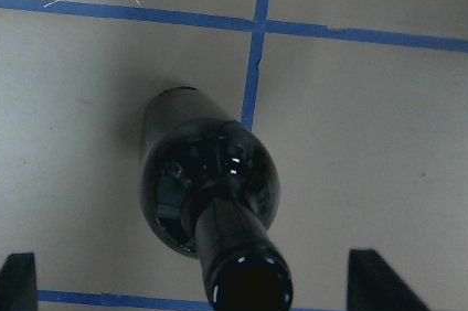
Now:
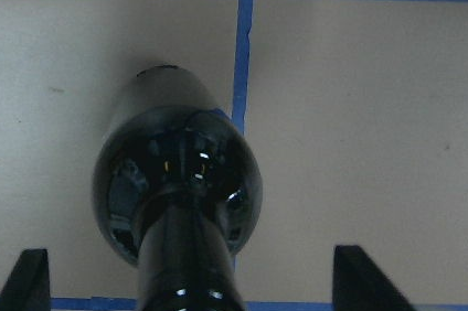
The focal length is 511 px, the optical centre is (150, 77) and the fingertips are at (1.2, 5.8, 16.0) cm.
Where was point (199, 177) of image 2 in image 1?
[234, 172]
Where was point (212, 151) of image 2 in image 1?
[242, 157]
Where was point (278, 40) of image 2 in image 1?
[283, 71]
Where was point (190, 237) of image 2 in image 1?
[235, 216]
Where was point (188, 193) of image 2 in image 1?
[226, 186]
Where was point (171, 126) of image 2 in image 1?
[207, 135]
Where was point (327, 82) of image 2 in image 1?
[323, 110]
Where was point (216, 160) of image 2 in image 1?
[246, 164]
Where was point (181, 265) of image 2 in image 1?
[233, 233]
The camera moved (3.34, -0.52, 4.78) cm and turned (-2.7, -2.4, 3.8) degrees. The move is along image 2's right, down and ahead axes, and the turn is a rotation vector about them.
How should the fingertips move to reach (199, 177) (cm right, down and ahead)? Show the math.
Same point in image 1: (234, 172)
Lens distortion: small
With the camera's turn undone = (234, 172) rotated by (2.7, 2.4, -3.8) degrees = (261, 141)
Disparity in x = 261 − 199 = 62 px
Pixels from centre = 261 − 150 = 111 px
Depth = (focal length × move right − pixels from centre × move ahead) ÷ disparity = (511 × 3.34 − 111 × 4.78) ÷ 62 = (1706.74 − 530.58) ÷ 62 = 1176.16 ÷ 62 = 19.0 cm
Right of the camera = (x − centre x) × depth ÷ focal length = (199 − 150) × 19.0 ÷ 511 = 1.8 cm
Down from the camera = (y − centre y) × depth ÷ focal length = (177 − 77) × 19.0 ÷ 511 = 3.7 cm
Offset = (right, down, depth) − fingertips = (1.8, 3.7, 19.0) − (1.2, 5.8, 16.0) = (0.6, -2.1, 3.0) cm
Between the fingers? no
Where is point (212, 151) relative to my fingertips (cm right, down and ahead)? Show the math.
Same point in image 1: (242, 157)
Lens distortion: small
With the camera's turn undone = (242, 157) rotated by (2.7, 2.4, -3.8) degrees = (268, 126)
Disparity in x = 268 − 212 = 56 px
Pixels from centre = 268 − 150 = 118 px
Depth = (focal length × move right − pixels from centre × move ahead) ÷ disparity = (511 × 3.34 − 118 × 4.78) ÷ 56 = (1706.74 − 564.04) ÷ 56 = 1142.7 ÷ 56 = 20.4 cm
Right of the camera = (x − centre x) × depth ÷ focal length = (212 − 150) × 20.4 ÷ 511 = 2.5 cm
Down from the camera = (y − centre y) × depth ÷ focal length = (151 − 77) × 20.4 ÷ 511 = 3.0 cm
Offset = (right, down, depth) − fingertips = (2.5, 3.0, 20.4) − (1.2, 5.8, 16.0) = (1.3, -2.8, 4.4) cm
Between the fingers? no
